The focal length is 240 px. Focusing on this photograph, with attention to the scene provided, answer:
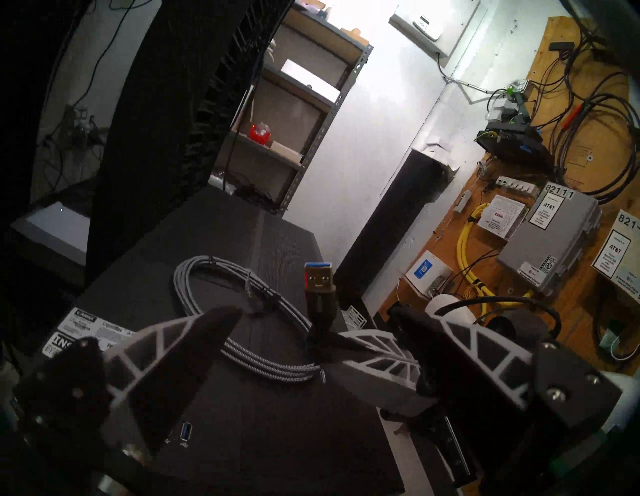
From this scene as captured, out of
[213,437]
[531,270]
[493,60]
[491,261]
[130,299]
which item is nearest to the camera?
[213,437]

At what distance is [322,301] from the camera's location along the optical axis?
0.363 ft

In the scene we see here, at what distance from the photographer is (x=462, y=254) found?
120.7cm

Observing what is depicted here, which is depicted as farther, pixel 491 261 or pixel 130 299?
pixel 491 261

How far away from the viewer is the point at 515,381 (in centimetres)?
5.5

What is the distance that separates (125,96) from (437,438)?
0.572m

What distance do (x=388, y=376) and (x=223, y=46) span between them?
0.467 m

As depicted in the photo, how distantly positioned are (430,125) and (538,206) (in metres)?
1.118

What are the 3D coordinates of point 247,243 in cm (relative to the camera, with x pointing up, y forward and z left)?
(0.5, 46.3, 13.5)

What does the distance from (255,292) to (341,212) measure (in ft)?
5.147

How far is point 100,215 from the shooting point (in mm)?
403

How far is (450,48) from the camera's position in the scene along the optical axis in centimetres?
140.5

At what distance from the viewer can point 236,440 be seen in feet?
0.543

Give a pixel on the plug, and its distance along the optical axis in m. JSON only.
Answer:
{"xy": [318, 280], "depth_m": 0.108}

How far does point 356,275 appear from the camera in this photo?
5.974ft

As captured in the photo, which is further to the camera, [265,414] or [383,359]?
[265,414]

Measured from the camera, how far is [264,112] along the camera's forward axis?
4.915 feet

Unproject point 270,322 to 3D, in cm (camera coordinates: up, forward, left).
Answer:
(-9.8, 30.6, 6.1)
